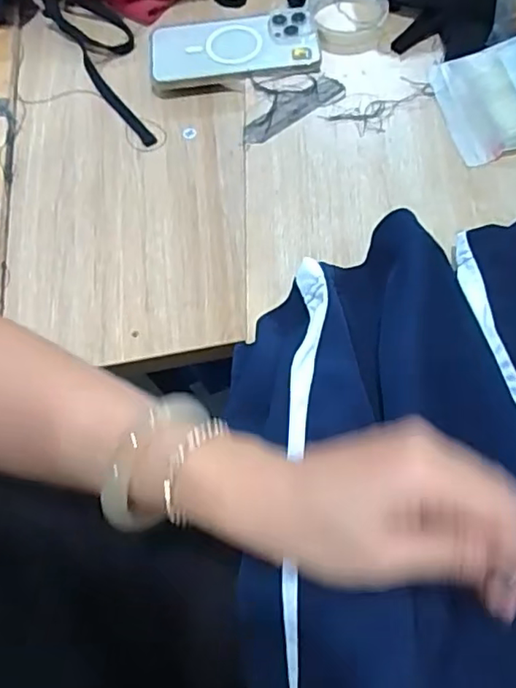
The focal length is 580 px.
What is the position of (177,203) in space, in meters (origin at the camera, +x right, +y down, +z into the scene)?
(-0.064, -0.124, 0.533)

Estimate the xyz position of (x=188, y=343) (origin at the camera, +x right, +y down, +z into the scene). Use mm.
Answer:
(-48, 0, 468)

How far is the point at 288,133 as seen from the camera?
1.617ft

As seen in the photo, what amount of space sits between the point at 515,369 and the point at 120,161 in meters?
0.40

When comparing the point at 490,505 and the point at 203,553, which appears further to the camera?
the point at 203,553

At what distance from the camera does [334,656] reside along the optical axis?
30.6cm

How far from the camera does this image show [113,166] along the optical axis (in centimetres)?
56.1

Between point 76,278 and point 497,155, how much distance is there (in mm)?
358

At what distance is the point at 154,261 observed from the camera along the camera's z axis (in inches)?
20.17

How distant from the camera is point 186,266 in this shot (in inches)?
19.75

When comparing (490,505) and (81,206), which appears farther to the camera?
(81,206)

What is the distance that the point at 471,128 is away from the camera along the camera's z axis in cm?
45.4

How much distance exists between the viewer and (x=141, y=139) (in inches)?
22.43

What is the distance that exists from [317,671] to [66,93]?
556 mm

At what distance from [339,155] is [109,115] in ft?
0.81

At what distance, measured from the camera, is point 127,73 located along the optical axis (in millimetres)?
624

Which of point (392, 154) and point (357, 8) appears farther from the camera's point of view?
point (357, 8)

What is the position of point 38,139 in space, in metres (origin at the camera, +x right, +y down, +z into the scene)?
(-0.196, -0.191, 0.590)

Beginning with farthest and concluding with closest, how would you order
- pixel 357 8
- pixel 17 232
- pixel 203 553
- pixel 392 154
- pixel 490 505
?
pixel 357 8 > pixel 17 232 > pixel 392 154 > pixel 203 553 > pixel 490 505

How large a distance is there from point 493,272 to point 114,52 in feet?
1.51

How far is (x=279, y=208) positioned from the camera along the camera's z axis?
1.494 ft

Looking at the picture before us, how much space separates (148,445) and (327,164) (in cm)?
28.1

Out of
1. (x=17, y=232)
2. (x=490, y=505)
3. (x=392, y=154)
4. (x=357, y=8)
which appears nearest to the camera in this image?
(x=490, y=505)
